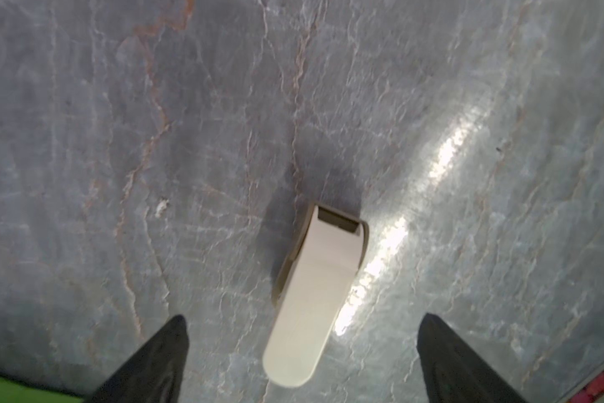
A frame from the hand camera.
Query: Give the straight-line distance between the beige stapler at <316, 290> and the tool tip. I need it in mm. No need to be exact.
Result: 15 mm
